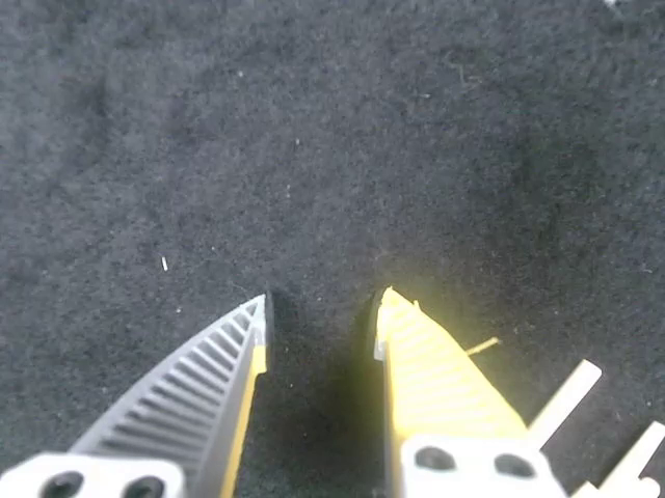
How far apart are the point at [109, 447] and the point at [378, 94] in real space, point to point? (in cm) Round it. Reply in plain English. Straight-line distance, the point at [109, 447] to the point at [378, 94]: 9 cm.
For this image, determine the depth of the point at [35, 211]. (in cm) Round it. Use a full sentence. Along the camera's viewing axis, the point at [35, 211] is 11 cm out.
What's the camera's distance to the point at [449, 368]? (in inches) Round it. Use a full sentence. The point at [449, 368] is at a depth of 4 in.
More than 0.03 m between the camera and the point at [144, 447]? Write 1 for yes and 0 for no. 1
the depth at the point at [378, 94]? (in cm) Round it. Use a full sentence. Measured from the camera, the point at [378, 94] is 11 cm away.
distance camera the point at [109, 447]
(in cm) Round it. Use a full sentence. The distance between the lens and the point at [109, 447] is 7 cm.
